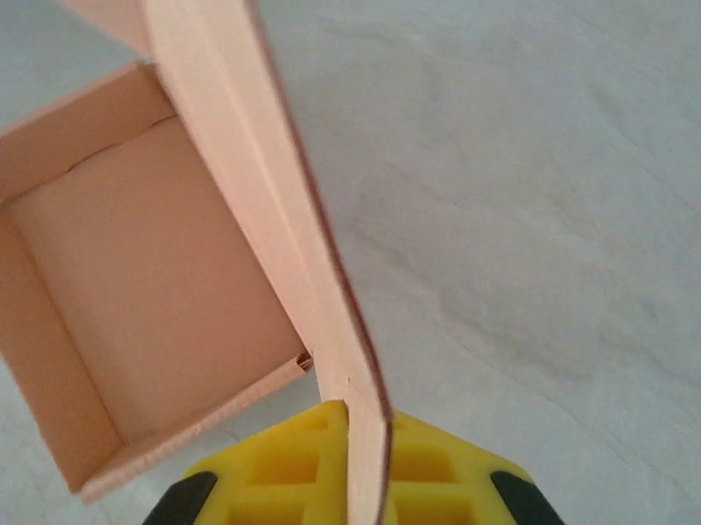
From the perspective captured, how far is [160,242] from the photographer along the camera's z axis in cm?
21.5

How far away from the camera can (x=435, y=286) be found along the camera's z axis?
230mm

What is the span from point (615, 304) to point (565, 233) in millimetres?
48

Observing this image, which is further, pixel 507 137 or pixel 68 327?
pixel 507 137

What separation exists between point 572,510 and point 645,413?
0.065 m

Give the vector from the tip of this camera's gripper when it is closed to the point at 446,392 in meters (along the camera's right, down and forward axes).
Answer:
(0.051, 0.032, 0.131)

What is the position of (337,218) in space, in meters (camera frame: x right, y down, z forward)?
(-0.004, -0.024, 0.229)

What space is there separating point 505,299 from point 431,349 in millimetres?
49

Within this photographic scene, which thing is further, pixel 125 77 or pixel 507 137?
pixel 507 137

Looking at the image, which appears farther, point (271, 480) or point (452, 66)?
point (452, 66)

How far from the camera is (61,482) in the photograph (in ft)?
0.674

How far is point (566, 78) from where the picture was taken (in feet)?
0.815

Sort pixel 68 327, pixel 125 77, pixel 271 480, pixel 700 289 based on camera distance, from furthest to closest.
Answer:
pixel 700 289 > pixel 68 327 > pixel 125 77 > pixel 271 480

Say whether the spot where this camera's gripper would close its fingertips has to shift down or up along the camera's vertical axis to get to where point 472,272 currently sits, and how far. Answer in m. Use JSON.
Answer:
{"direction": "up", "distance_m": 0.030}

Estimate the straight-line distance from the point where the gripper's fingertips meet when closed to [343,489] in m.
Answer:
0.033

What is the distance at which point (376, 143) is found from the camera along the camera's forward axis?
23.5cm

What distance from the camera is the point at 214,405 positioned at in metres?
0.207

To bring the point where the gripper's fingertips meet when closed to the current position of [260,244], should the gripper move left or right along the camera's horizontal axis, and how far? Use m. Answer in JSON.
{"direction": "left", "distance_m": 0.042}

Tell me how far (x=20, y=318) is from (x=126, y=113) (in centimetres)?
10.4

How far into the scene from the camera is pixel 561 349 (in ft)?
0.759

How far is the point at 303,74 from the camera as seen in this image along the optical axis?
23.6cm

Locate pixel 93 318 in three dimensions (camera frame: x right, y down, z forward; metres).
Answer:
(-0.123, 0.027, 0.209)

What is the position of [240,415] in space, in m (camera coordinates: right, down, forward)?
(-0.053, 0.076, 0.215)

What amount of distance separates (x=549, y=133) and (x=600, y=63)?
5.6cm

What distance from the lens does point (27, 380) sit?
0.177 m

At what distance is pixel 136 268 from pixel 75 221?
39mm

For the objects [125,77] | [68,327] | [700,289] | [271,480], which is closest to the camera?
[271,480]
